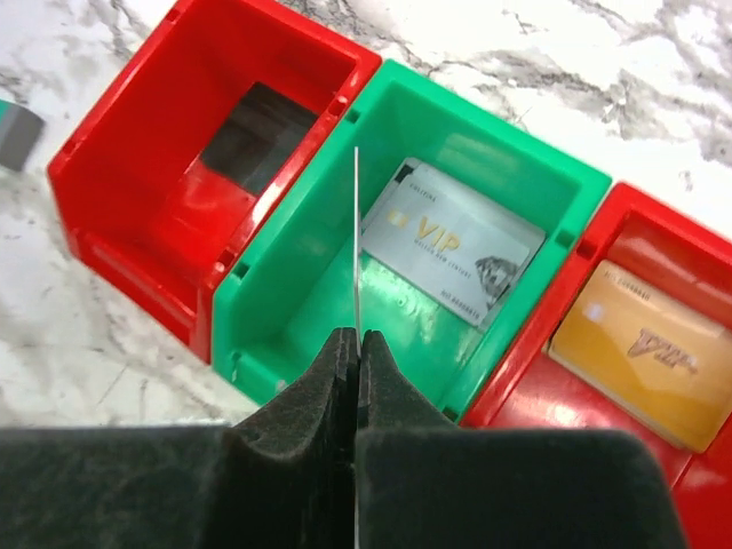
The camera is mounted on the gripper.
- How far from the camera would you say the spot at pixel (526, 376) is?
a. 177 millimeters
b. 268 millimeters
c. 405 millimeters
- b
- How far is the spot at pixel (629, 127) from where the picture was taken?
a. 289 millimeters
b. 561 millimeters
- a
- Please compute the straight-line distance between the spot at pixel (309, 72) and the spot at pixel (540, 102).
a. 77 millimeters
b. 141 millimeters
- b
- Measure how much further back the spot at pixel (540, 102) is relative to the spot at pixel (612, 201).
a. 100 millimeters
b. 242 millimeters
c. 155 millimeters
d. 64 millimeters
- a
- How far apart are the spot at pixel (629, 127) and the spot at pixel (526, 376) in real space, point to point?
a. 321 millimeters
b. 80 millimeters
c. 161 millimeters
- c
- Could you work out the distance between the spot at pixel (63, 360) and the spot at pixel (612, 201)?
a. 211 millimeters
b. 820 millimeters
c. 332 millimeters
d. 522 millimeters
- c
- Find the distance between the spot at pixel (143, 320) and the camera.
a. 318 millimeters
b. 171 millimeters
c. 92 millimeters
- a
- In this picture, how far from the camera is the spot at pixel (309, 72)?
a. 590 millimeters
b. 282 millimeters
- b
